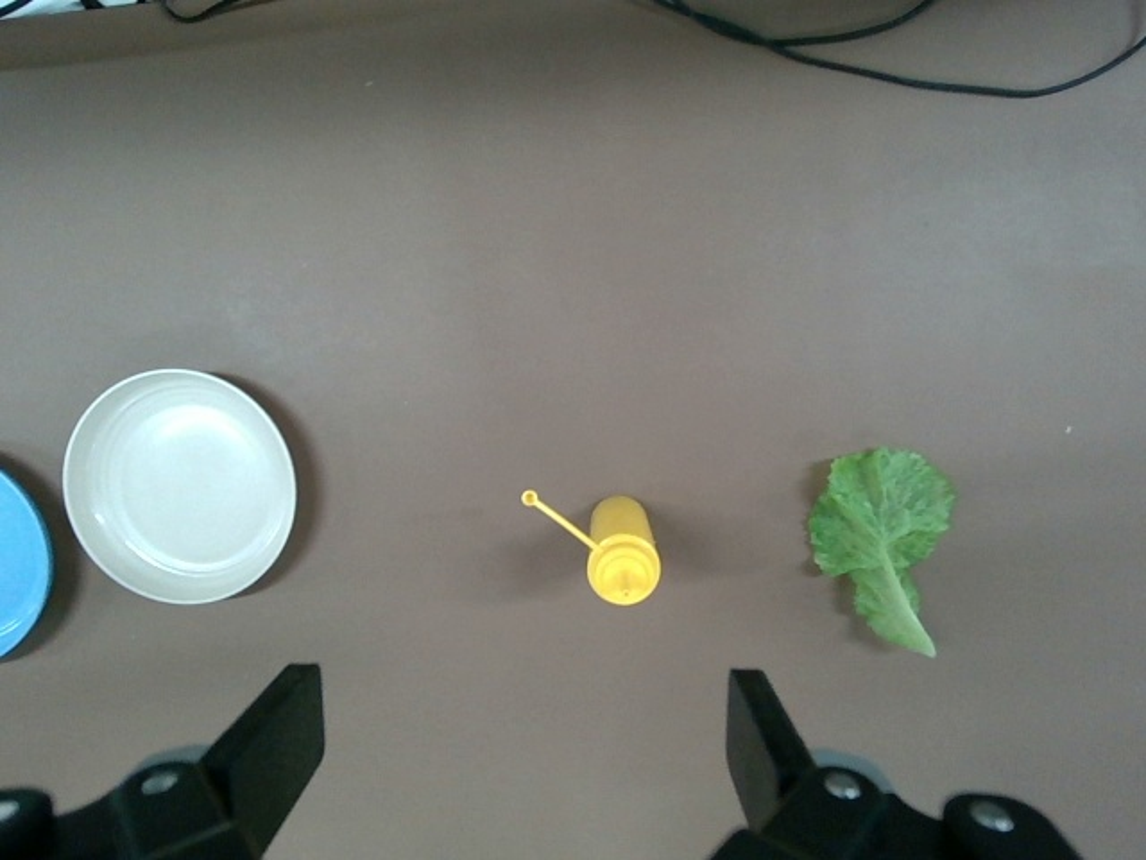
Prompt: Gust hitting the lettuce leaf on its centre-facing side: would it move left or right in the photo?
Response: right

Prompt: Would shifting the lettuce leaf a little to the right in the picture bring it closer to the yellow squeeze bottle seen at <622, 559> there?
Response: no

